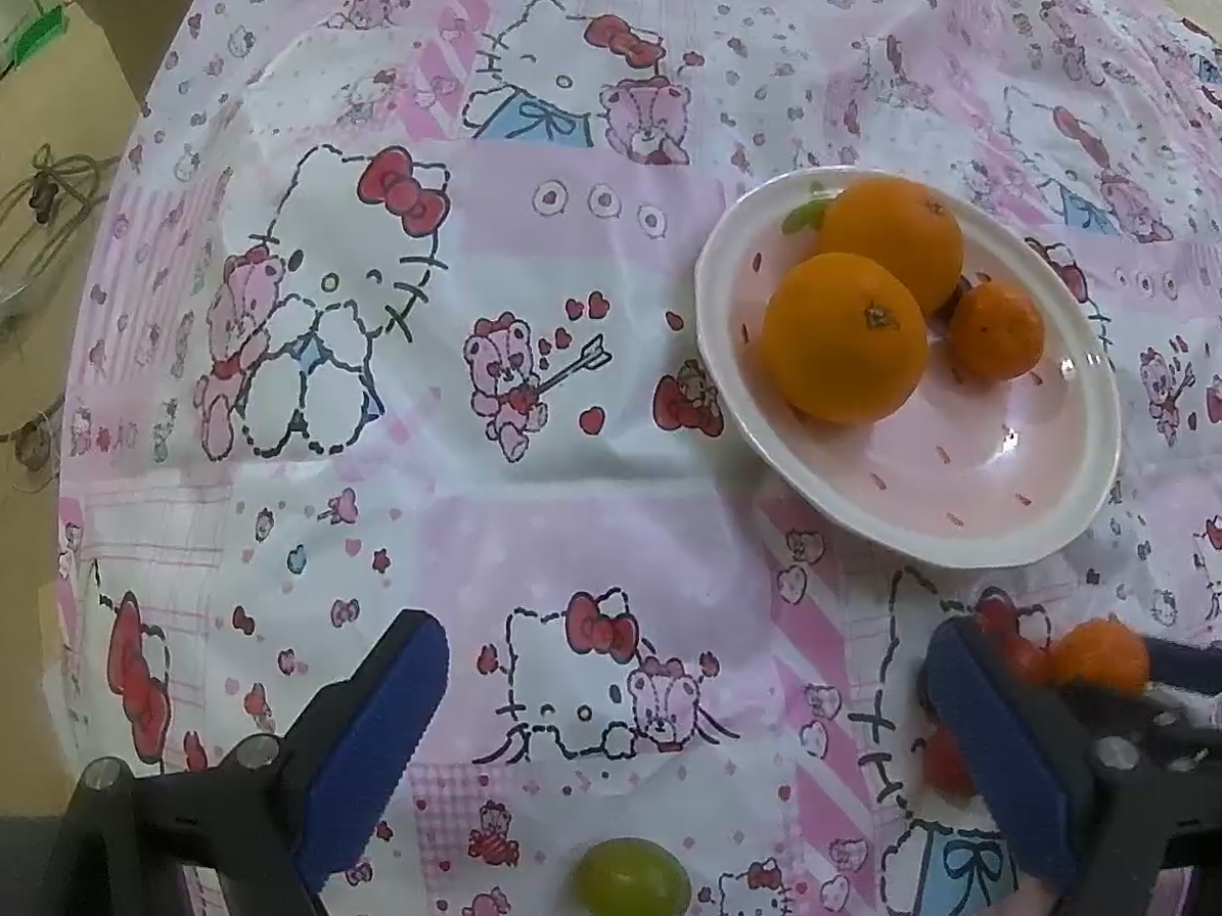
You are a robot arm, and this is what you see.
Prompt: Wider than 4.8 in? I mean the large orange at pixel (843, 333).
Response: No.

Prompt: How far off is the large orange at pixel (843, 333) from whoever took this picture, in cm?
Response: 20.1

